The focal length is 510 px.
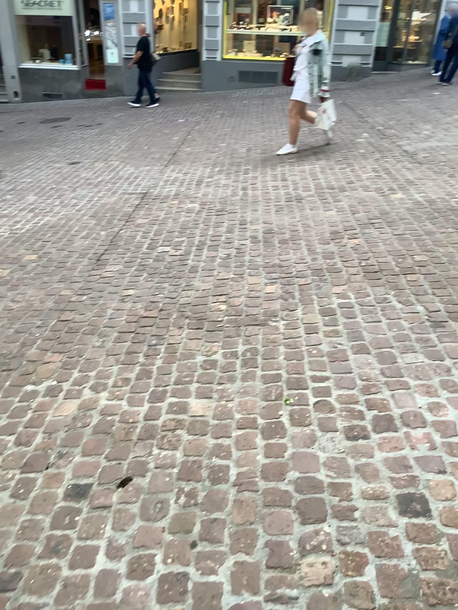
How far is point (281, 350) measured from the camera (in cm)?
256

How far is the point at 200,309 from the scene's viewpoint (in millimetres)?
3029

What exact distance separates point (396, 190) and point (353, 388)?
307cm

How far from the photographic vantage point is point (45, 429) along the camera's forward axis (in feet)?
7.18

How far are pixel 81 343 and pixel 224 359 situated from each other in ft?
2.77

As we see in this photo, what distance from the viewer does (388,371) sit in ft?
7.57

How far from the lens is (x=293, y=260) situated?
355 centimetres

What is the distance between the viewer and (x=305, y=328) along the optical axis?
2713 mm

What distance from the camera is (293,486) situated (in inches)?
70.0

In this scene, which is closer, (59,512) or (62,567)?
(62,567)

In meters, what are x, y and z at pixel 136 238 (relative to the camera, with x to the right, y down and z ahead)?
(-0.77, -0.50, 4.26)

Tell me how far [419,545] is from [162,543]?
799 millimetres

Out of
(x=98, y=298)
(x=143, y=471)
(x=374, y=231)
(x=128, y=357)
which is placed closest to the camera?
(x=143, y=471)

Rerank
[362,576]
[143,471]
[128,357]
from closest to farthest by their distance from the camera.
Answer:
[362,576]
[143,471]
[128,357]

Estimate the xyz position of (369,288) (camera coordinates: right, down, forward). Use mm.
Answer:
(853, -60, 3055)

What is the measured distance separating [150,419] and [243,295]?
3.86ft

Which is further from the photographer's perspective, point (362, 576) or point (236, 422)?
point (236, 422)

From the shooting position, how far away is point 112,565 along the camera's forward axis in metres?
1.59

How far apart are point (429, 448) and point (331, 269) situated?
1661 millimetres

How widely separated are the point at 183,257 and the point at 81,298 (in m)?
0.84

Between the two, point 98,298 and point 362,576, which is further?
point 98,298

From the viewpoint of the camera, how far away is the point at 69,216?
491 cm

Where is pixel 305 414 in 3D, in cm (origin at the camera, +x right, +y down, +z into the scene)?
(32, 48, 211)
